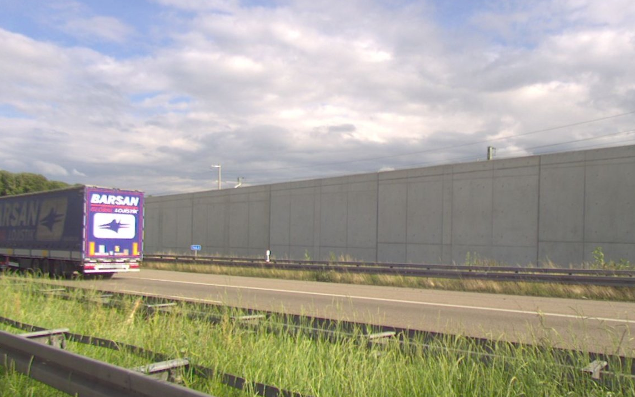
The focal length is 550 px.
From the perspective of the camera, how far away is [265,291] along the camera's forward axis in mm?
20083

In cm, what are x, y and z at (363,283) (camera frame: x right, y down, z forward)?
(205, 361, 2404)

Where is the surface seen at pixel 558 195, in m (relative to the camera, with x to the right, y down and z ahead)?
(10.92, -0.15, 24.11)

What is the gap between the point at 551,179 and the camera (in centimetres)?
2440

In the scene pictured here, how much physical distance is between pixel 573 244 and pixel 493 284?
6.47 meters

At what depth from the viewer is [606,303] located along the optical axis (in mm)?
15712

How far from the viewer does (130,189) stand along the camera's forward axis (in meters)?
23.8

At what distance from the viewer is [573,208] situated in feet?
77.2

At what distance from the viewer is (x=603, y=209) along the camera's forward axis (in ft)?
74.1

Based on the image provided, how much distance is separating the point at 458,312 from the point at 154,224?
49.9ft

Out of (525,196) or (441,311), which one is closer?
(441,311)

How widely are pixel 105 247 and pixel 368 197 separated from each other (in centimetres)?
1489

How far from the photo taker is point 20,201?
1213 inches

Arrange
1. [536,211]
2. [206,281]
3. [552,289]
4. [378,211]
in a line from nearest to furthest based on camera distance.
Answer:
[552,289], [536,211], [206,281], [378,211]

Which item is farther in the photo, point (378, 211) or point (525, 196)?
point (378, 211)

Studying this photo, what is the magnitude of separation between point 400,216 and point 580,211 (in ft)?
33.4

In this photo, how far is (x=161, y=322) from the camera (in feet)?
24.6

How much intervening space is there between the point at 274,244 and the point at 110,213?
16.8m

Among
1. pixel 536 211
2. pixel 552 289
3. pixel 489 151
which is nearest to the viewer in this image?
pixel 552 289

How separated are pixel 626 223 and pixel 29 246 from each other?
27970 millimetres

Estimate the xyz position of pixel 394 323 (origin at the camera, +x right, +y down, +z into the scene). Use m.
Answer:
(1.56, 2.45, 10.97)

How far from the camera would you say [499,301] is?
16.4m

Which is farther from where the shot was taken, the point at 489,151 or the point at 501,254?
the point at 489,151
